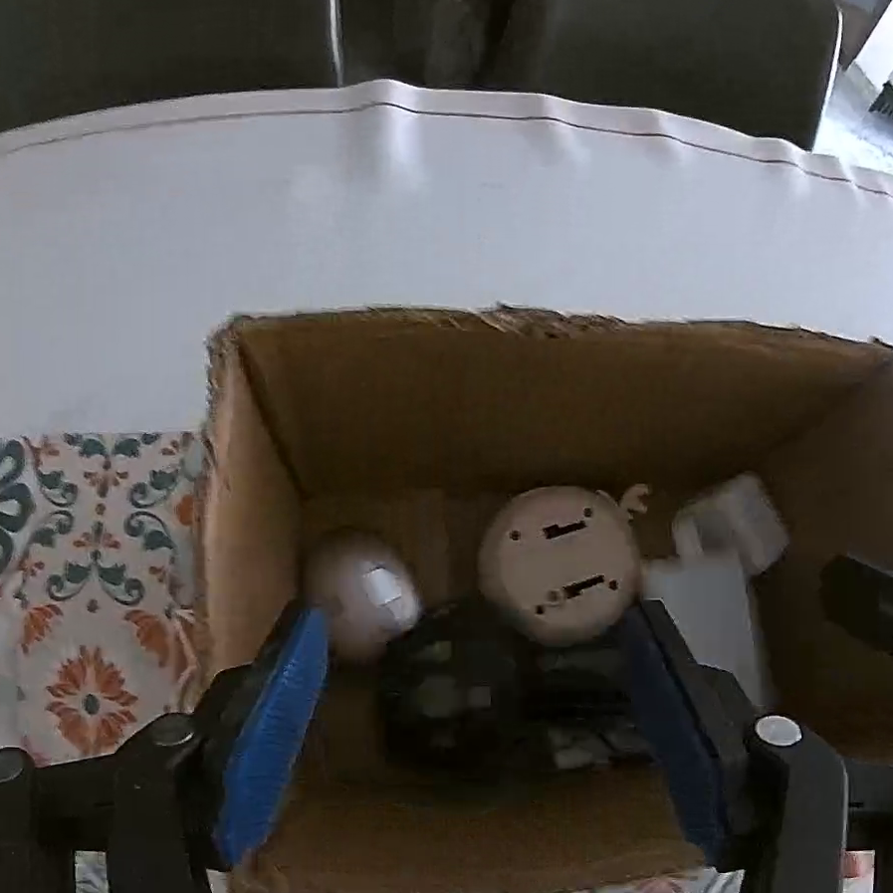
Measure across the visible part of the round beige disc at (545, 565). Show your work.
Physical span ~ 7.1 cm
Edges: (478, 565), (642, 565)
Apparent span = 642 - 478 = 164 px
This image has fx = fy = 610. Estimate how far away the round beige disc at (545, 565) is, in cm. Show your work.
Depth = focal length * physical span / apparent span = 610 * 7.1 / 164 = 26.4 cm
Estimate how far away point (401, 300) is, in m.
0.341
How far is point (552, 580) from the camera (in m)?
0.250
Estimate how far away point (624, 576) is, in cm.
25.3
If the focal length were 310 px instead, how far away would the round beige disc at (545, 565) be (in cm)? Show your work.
Depth = focal length * physical span / apparent span = 310 * 7.1 / 164 = 13.4 cm
